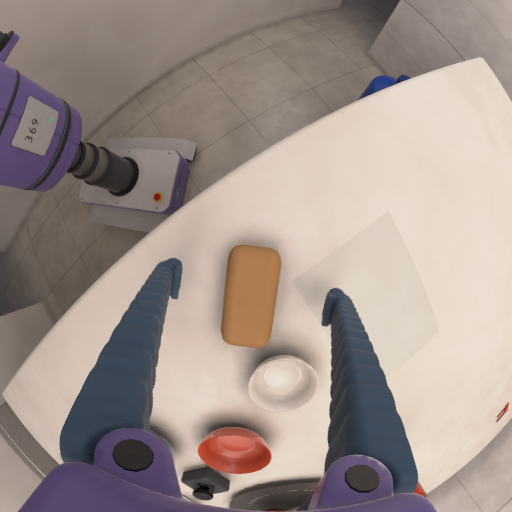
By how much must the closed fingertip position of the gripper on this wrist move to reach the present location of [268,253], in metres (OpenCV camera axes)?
(0.020, -0.049, 0.004)

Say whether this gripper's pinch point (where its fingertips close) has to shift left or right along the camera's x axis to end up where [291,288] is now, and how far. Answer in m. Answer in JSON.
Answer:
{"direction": "right", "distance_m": 0.057}

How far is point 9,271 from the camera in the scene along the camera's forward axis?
123.1 cm

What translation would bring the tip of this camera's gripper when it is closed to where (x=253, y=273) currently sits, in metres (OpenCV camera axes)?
(0.000, -0.023, 0.002)

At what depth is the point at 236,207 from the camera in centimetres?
33.4

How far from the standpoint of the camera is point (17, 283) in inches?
48.73

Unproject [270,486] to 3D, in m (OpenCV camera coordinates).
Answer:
(0.038, 0.605, 0.389)

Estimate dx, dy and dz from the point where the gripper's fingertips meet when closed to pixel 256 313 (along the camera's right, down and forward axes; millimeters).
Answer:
(4, 32, 6)

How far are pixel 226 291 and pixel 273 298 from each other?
6.5cm

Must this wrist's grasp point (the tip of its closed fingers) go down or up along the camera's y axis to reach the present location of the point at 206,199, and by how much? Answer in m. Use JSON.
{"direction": "up", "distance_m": 0.131}

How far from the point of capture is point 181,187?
3.404ft

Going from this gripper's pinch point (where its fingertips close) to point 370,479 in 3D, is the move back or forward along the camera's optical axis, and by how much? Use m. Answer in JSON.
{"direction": "back", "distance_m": 0.269}

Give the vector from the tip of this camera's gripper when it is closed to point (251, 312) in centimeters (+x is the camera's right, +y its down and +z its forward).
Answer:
(-0.3, 3.0, 0.6)

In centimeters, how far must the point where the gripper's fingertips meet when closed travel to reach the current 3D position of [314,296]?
10.5

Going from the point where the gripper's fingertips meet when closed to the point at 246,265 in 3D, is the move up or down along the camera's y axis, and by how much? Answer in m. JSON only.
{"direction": "up", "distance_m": 0.034}

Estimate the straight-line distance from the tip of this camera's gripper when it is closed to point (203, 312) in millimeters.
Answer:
101

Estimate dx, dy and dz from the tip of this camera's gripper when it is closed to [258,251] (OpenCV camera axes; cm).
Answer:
(0.7, -5.2, 0.5)

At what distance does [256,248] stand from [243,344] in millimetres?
137

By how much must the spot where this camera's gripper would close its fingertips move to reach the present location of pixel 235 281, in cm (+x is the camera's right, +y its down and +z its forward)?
(-2.4, -1.2, 0.3)

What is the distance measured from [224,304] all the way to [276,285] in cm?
7.7
